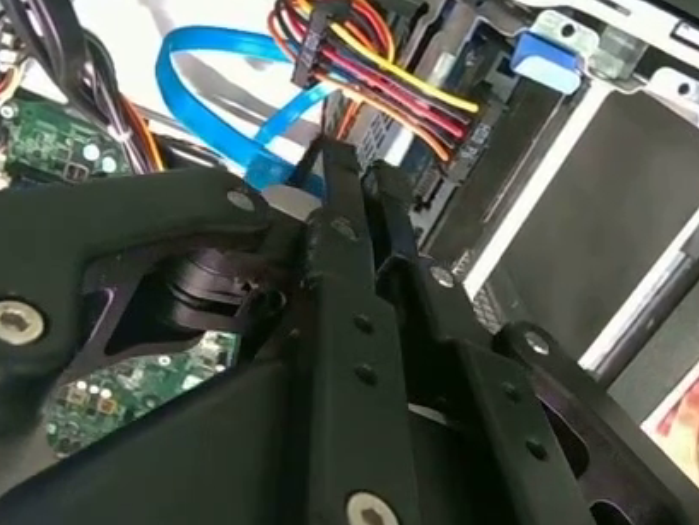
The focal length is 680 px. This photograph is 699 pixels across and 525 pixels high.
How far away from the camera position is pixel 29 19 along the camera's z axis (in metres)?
0.21

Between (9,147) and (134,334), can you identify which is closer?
(134,334)

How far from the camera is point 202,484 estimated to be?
66 millimetres

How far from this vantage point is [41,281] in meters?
0.07

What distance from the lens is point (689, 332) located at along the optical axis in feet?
0.65

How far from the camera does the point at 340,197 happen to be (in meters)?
0.13

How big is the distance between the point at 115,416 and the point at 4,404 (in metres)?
0.37

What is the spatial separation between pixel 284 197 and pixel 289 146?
0.20m

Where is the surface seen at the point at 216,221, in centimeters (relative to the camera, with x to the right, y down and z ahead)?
(-2.0, -0.6, 10.2)

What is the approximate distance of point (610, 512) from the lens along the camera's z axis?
0.341 feet

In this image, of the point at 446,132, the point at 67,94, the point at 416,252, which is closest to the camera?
the point at 416,252

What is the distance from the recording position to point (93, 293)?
0.289ft

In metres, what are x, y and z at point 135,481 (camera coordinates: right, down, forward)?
(-0.020, 0.020, 0.063)

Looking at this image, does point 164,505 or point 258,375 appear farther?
point 258,375

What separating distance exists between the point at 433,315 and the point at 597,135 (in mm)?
200

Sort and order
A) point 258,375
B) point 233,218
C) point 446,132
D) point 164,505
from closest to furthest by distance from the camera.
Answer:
1. point 164,505
2. point 258,375
3. point 233,218
4. point 446,132

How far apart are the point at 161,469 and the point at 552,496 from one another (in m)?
0.04

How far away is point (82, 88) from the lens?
0.24 metres

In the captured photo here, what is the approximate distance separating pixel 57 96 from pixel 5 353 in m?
0.29

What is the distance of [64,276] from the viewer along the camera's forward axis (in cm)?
7.6

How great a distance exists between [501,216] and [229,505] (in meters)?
0.15

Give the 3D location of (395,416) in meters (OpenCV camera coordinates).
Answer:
(0.005, 0.017, 0.078)

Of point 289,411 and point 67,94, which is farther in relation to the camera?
point 67,94
